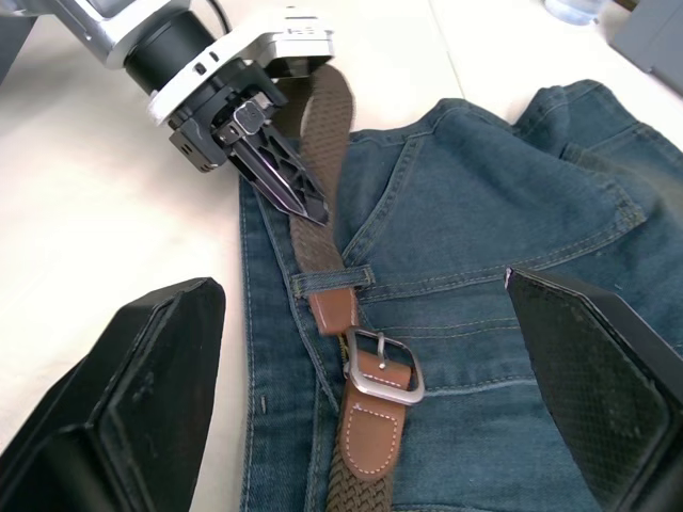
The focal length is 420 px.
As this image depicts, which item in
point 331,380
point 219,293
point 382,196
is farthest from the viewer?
point 382,196

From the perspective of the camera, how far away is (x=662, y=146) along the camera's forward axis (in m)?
0.409

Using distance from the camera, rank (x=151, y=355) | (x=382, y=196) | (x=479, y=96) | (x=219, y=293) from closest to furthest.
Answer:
(x=151, y=355) → (x=219, y=293) → (x=382, y=196) → (x=479, y=96)

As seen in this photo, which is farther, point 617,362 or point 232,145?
point 232,145

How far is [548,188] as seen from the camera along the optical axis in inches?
12.23

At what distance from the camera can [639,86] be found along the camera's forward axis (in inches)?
19.03

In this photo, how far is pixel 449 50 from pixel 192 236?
357 mm

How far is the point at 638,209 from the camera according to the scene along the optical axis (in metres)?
0.292

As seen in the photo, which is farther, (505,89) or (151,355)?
(505,89)

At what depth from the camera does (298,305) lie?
24.6cm

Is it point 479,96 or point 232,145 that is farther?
point 479,96

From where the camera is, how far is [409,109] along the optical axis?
1.291ft

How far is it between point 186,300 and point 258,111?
0.171 metres

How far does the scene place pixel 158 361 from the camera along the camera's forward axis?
0.065m

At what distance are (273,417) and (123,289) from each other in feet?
0.399

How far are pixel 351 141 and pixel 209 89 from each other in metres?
0.138

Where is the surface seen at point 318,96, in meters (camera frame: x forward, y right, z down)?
(0.267, -0.014, -0.099)

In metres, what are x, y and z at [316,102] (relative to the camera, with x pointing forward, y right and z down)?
(0.266, -0.015, -0.094)

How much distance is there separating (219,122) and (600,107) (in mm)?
397

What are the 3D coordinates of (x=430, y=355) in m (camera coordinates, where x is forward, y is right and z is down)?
(0.242, 0.052, 0.059)

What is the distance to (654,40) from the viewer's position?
0.479 meters

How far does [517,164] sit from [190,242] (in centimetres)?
24.3

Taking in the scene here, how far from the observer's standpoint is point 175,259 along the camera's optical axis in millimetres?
269
